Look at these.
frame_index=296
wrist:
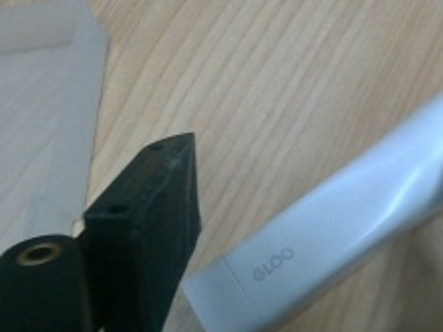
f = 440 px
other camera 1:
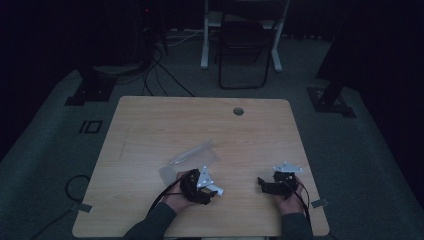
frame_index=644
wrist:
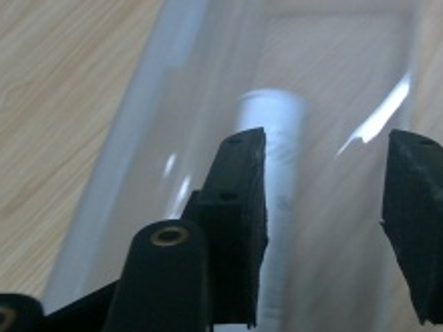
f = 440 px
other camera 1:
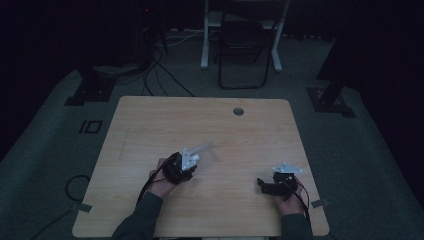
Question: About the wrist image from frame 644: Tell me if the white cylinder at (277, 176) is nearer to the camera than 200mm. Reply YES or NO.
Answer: YES.

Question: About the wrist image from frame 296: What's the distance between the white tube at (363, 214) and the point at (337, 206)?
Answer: Roughly 7mm.

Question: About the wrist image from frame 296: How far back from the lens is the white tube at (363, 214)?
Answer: Roughly 103mm.

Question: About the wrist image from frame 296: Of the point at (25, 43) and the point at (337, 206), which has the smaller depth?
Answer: The point at (337, 206).

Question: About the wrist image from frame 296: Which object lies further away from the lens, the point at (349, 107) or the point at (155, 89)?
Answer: The point at (155, 89).

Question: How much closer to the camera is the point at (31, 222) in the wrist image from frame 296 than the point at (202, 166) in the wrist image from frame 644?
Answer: 38mm.

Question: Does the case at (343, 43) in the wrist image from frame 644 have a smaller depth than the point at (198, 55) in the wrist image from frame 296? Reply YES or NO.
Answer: NO.

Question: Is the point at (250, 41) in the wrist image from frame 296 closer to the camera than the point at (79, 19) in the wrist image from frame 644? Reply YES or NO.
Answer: YES.

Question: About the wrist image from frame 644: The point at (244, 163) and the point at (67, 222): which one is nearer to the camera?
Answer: The point at (244, 163).

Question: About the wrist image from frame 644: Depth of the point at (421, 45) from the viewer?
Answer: Roughly 166mm.

